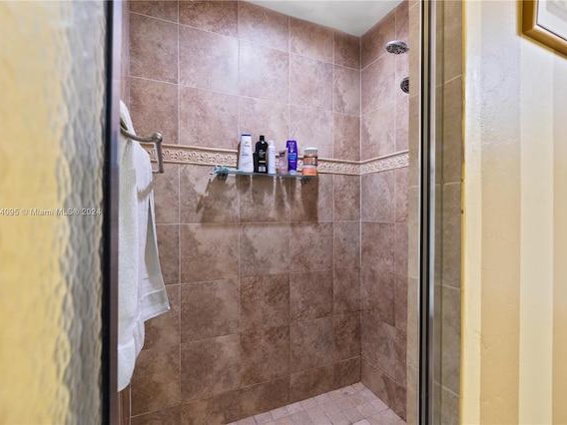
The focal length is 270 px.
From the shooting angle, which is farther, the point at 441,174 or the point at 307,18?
the point at 307,18

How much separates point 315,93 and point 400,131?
1.94 feet

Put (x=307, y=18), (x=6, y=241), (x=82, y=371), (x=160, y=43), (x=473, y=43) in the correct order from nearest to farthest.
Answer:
(x=6, y=241)
(x=82, y=371)
(x=473, y=43)
(x=160, y=43)
(x=307, y=18)

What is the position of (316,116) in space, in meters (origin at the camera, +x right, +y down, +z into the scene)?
(0.22, -0.63, 1.73)

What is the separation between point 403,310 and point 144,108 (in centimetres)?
178

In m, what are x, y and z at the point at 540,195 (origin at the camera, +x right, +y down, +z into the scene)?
(0.54, -0.04, 0.55)

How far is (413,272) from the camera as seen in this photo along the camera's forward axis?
61 cm

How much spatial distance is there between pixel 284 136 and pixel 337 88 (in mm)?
526

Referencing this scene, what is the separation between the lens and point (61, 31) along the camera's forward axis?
0.27 metres

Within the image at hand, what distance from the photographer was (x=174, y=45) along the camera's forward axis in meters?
1.42

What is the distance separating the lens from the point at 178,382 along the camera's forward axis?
141cm

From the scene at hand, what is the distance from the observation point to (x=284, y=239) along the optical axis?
166cm

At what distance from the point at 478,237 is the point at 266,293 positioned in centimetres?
130

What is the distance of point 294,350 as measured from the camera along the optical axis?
5.45 feet

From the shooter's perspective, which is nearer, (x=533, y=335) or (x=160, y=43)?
(x=533, y=335)

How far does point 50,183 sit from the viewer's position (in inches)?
10.0

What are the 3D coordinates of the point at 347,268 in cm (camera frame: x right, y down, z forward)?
(44, 39, 182)

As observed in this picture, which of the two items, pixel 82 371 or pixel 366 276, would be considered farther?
pixel 366 276

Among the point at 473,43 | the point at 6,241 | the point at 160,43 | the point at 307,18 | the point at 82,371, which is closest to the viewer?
the point at 6,241

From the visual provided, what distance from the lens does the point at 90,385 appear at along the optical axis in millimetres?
301

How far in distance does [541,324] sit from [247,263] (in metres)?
1.27

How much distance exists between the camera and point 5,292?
21cm

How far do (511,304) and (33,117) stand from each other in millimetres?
755
